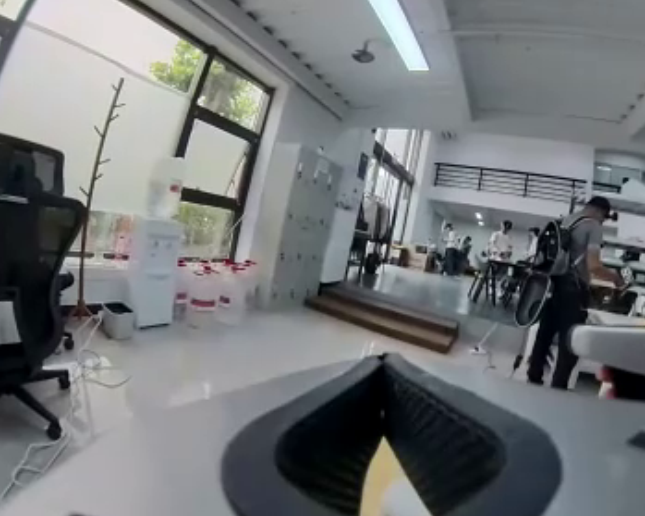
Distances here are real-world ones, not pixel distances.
Straight-line distance, the spot at (281,124) to the spot at (425,145)?
approx. 10.3 feet
Straight-line distance, the spot at (416,119) to the spot at (335,193)?
approx. 5.1 feet
Straight-line distance, the spot at (194,63) to the spot at (331,287)?
approx. 10.3 feet
What distance is the spot at (335,193) from the camera at?
approx. 11.8 feet
Does the spot at (194,63) fall at a range of less than 5 feet from the camera? (Y/N)
N
Say the depth of the spot at (425,145).
approx. 16.1 feet
What is the distance between the camera and the spot at (407,330)?
approx. 9.6 feet
